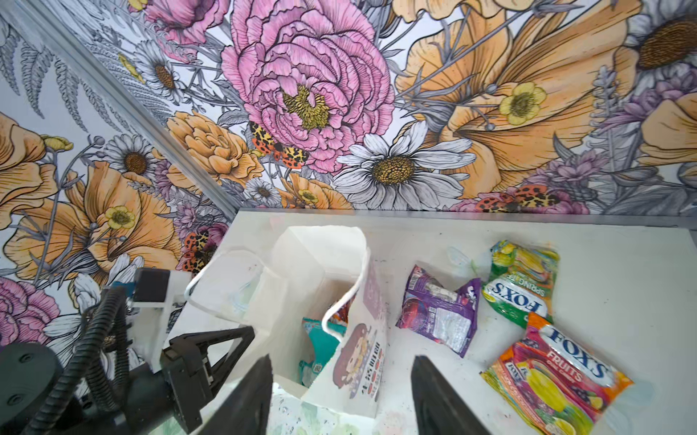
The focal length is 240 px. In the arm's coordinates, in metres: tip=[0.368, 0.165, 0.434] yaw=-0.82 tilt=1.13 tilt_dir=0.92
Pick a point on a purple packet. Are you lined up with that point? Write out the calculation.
Purple packet: at (439, 311)
Where the gripper would land if lowered straight down: (419, 409)
Offset right in the image ≈ 0.066 m
Offset up in the image ≈ 0.140 m
Image right, in the arm's axes = (cos(yaw), sin(yaw)) = (cos(-0.82), sin(-0.82)) = (0.682, -0.731)
Image up, in the arm's axes = (-sin(yaw), cos(yaw)) = (0.731, 0.682)
Move = offset right × image right + offset up × image up = 0.066 × (0.682, -0.731) + 0.140 × (0.731, 0.682) = (0.147, 0.047) m
Target = tip + move = (0.368, 0.165) + (0.147, 0.047) = (0.515, 0.212) m
Distance to move = √(0.147² + 0.047²) = 0.154 m
Lined up (within 0.02 m)? 0.154 ≥ 0.02, so no
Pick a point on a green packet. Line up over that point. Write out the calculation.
Green packet: at (516, 292)
Where the gripper would land if lowered straight down: (419, 409)
Offset right in the image ≈ 0.196 m
Offset up in the image ≈ 0.152 m
Image right, in the arm's axes = (cos(yaw), sin(yaw)) = (cos(-0.82), sin(-0.82)) = (0.682, -0.731)
Image up, in the arm's axes = (-sin(yaw), cos(yaw)) = (0.731, 0.682)
Move = offset right × image right + offset up × image up = 0.196 × (0.682, -0.731) + 0.152 × (0.731, 0.682) = (0.245, -0.040) m
Target = tip + move = (0.368, 0.165) + (0.245, -0.040) = (0.613, 0.125) m
Distance to move = √(0.245² + (-0.040)²) = 0.248 m
Lined up to begin with (within 0.02 m)? 0.248 ≥ 0.02, so no
